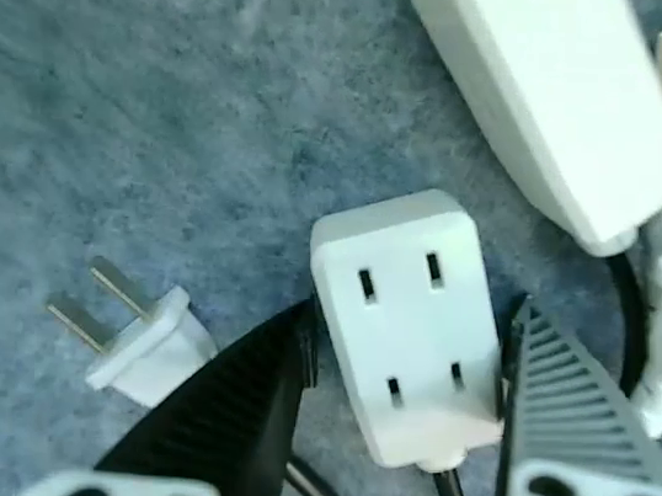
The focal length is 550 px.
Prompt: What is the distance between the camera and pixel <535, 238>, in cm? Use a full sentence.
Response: Relative to the camera, pixel <535, 238> sits at a depth of 11.4 centimetres.

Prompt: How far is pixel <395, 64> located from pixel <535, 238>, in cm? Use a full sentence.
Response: distance from pixel <395, 64> to pixel <535, 238> is roughly 4.6 centimetres

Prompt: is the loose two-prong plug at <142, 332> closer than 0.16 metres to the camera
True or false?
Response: True.

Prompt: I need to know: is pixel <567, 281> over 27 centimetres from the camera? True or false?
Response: False.

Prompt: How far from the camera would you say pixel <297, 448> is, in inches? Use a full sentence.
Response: From the lens, pixel <297, 448> is about 5.2 inches away.

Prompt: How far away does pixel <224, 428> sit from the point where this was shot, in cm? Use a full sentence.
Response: Relative to the camera, pixel <224, 428> sits at a depth of 9.2 centimetres.

